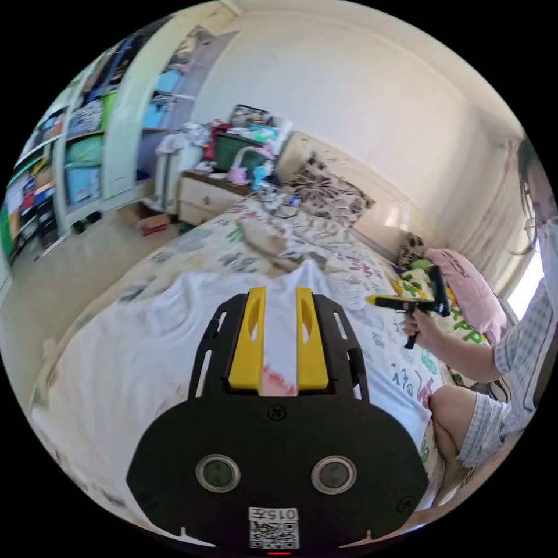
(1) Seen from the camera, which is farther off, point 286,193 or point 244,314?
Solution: Point 286,193.
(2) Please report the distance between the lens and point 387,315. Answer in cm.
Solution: ~64.1 centimeters.
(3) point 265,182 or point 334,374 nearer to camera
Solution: Point 334,374.
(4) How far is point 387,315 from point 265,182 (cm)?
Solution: ~120.7 centimeters.
